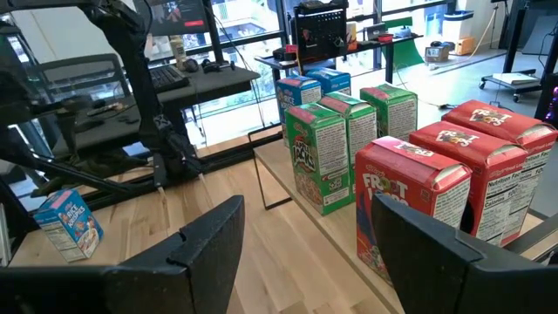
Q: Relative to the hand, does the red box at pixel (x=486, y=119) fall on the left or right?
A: right
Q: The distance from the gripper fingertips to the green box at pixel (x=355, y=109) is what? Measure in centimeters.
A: 22.7
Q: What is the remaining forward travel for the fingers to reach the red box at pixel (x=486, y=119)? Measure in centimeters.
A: 14.2
